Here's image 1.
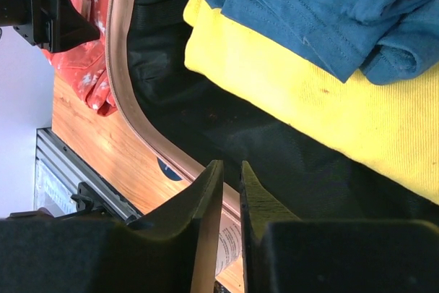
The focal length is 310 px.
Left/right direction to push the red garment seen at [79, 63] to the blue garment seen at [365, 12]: right.
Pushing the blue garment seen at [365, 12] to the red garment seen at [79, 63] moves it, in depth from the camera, farther
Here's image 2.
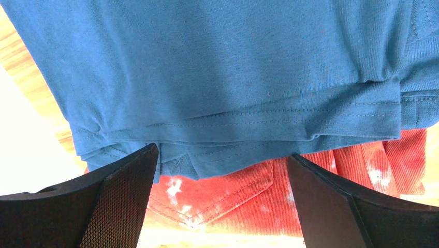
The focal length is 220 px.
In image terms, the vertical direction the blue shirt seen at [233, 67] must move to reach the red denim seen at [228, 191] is down.
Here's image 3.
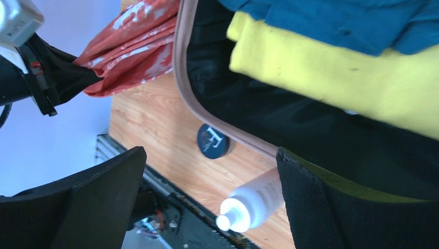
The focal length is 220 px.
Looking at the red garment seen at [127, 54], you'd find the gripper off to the right in this shot.
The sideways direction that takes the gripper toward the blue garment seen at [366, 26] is right.
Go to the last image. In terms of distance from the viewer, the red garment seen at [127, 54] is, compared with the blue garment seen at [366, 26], farther.
